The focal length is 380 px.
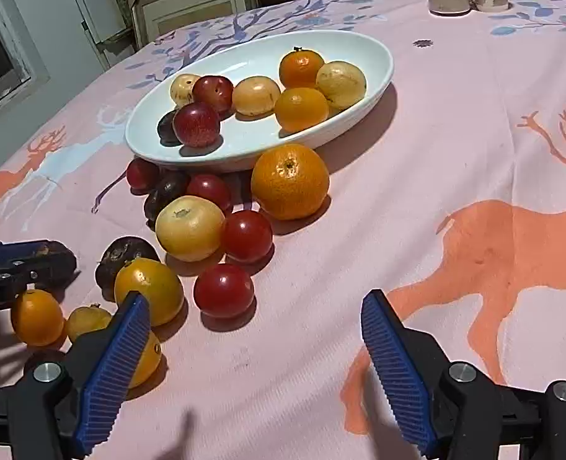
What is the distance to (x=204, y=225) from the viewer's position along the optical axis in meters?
0.216

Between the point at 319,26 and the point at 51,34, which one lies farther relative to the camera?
the point at 51,34

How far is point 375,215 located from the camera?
0.723 ft

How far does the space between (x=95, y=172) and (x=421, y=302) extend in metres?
0.333

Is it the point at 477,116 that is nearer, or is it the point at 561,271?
the point at 561,271

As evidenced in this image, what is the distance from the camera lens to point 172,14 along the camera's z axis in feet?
4.673

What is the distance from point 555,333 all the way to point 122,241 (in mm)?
252

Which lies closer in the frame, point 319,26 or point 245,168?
point 245,168

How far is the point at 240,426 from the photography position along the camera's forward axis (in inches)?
5.87

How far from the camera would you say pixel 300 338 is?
0.576 feet

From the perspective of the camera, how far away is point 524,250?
17.2 cm

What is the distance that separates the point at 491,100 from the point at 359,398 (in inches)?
10.10

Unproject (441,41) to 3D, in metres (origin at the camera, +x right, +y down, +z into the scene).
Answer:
(0.193, -0.220, 0.388)

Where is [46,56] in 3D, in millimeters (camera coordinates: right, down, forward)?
(-963, -697, 1225)

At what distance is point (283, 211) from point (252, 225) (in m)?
0.023

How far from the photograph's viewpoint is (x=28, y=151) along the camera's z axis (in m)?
0.453

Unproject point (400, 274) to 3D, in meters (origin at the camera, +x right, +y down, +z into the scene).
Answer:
(0.059, 0.023, 0.184)

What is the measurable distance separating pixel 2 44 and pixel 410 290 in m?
1.684

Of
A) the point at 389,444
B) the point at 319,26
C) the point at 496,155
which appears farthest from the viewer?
the point at 319,26

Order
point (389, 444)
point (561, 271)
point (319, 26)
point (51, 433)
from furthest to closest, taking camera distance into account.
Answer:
point (319, 26) > point (561, 271) > point (389, 444) > point (51, 433)

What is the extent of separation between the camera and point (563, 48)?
0.293 meters

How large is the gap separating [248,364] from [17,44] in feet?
5.335

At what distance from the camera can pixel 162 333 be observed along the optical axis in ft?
0.652
